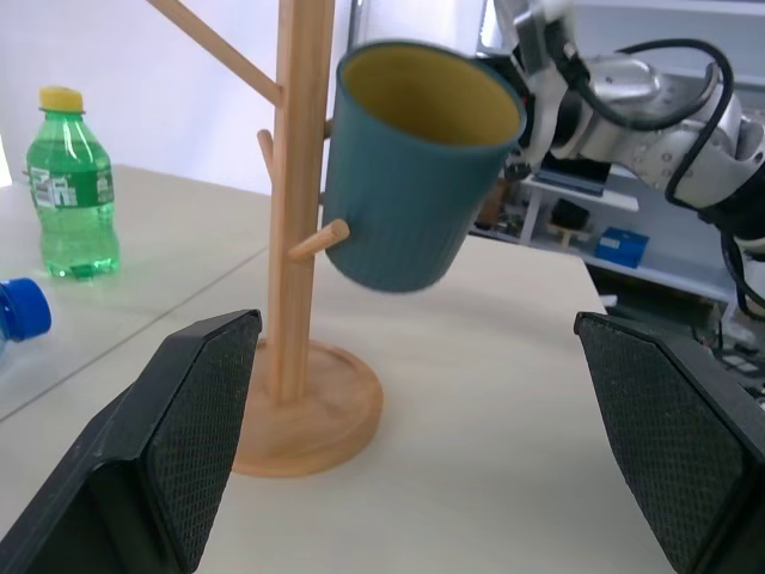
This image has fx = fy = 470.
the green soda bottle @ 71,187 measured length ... 6.6in
